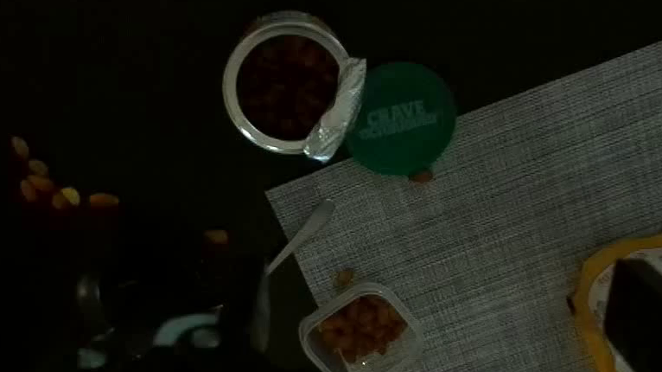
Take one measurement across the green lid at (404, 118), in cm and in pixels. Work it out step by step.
Real span ≈ 8.6 cm
Edges: (386, 173), (422, 66)
Apparent span = √((422 − 386)² + (173 − 66)²) = 113 px
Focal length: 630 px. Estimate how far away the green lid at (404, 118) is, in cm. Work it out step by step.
Depth = focal length × real span / apparent span = 630 × 8.6 / 113 = 47.9 cm
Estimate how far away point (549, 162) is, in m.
0.505
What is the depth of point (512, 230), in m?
0.529
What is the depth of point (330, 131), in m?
0.419
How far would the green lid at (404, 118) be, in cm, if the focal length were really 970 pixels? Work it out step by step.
Depth = focal length × real span / apparent span = 970 × 8.6 / 113 = 73.8 cm
